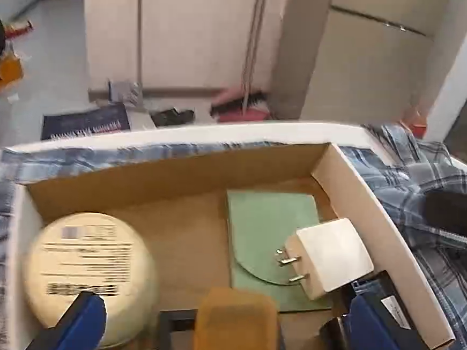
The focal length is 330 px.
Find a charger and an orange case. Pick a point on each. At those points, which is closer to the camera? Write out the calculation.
Charger: at (328, 262), depth ≈ 20.4 cm
Orange case: at (231, 348), depth ≈ 15.4 cm
Comparison: 15.4 < 20.4
Closer: orange case
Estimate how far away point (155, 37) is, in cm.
140.4
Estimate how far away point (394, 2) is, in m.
0.934
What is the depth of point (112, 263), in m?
0.157
